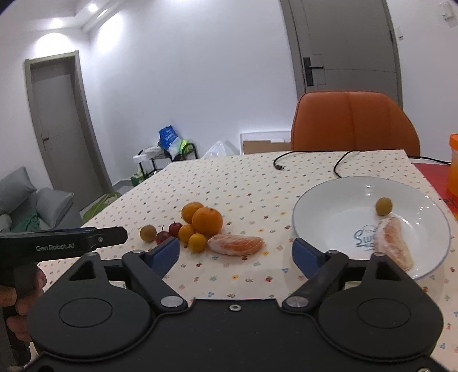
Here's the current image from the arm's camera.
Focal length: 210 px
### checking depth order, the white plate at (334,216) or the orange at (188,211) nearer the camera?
The white plate, by the look of it.

